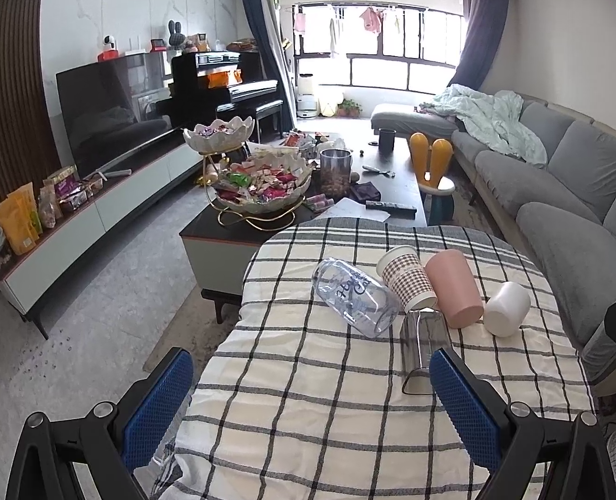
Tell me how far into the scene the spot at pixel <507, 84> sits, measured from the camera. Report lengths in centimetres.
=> 225.5 centimetres
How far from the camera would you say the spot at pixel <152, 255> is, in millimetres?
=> 1396 millimetres
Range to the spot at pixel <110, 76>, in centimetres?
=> 129.2 centimetres
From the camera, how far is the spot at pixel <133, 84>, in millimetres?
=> 1529 millimetres
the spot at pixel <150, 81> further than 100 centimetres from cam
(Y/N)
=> Y
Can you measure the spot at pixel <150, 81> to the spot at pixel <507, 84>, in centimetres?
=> 355.9 centimetres
